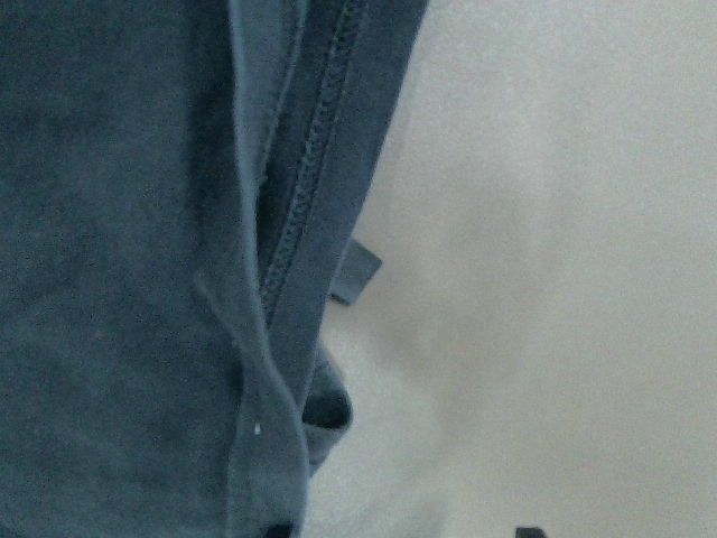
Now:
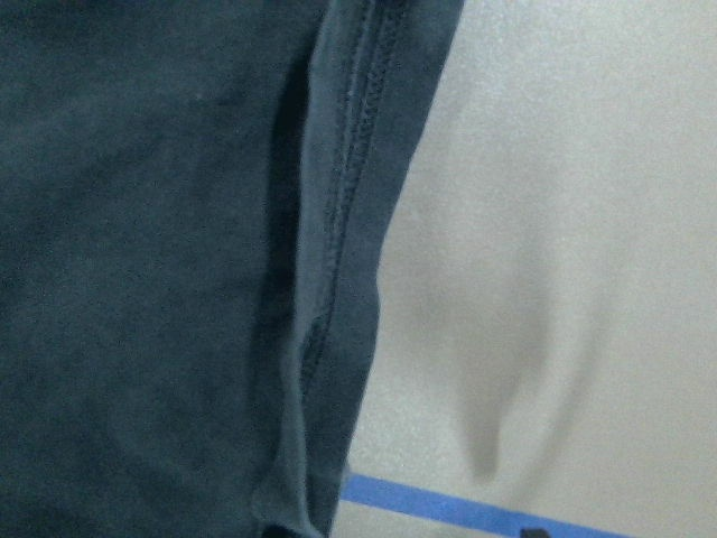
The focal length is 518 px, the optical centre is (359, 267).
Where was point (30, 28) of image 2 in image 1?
out of view
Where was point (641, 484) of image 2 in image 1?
out of view
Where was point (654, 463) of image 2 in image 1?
out of view
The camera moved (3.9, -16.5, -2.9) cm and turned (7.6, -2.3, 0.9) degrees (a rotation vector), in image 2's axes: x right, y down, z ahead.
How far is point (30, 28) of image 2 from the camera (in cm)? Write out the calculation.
Same point in image 1: out of view, so can't triangulate
Depth ≈ 13.2 cm
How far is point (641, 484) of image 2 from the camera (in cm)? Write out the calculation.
Same point in image 1: out of view, so can't triangulate
Depth ≈ 18.0 cm
